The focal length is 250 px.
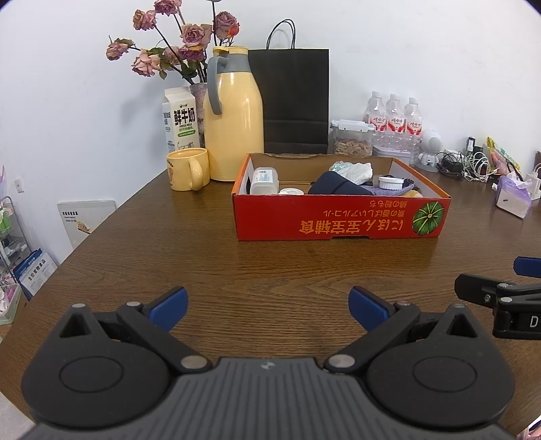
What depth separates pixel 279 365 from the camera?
0.190 feet

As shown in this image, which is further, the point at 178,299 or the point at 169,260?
the point at 169,260

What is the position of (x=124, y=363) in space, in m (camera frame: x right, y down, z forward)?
(-0.038, 0.036, 0.052)

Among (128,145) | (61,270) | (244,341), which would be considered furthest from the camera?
(128,145)

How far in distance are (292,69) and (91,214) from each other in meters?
1.03

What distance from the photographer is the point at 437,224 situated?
33.7 centimetres

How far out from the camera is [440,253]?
31.4 centimetres

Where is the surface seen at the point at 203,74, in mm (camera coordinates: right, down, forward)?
(-176, -411, 580)

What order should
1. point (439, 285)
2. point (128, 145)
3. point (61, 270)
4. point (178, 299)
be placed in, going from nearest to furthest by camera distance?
point (178, 299) < point (439, 285) < point (61, 270) < point (128, 145)

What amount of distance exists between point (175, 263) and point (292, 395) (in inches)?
11.66

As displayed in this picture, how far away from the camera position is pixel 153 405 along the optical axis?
0.04 m

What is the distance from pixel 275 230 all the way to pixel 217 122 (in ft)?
1.01

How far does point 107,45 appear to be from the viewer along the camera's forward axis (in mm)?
605

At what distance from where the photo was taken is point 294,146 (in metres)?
0.66

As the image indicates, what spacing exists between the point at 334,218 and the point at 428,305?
168 millimetres

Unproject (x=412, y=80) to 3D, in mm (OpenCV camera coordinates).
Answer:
(463, -470, 618)

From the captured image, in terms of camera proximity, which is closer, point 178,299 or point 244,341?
point 178,299

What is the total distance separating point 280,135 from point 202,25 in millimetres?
366

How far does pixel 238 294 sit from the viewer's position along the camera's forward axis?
266 millimetres

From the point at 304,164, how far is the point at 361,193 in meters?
0.20

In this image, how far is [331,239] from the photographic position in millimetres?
354

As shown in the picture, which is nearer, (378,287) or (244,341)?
(244,341)

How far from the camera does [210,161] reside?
565 millimetres
